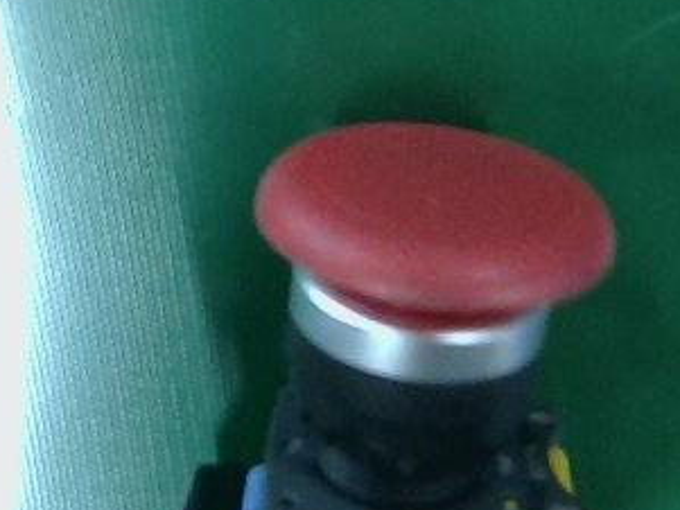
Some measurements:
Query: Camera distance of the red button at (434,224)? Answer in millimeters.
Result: It's 131mm away.
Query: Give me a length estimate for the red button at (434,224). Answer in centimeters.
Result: About 4.5cm, I think.
